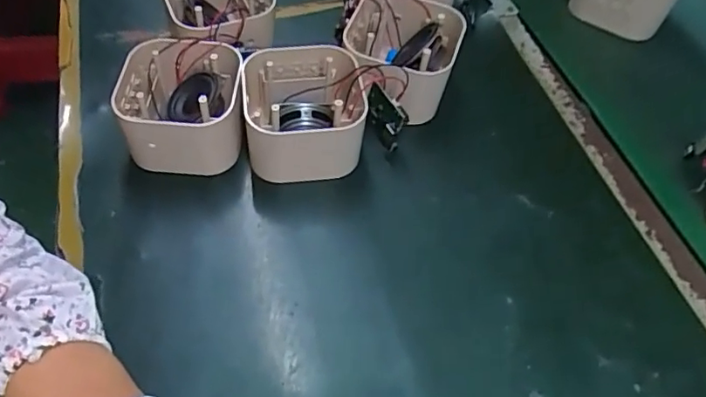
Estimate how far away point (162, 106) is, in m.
0.41
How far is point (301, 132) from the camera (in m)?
0.41
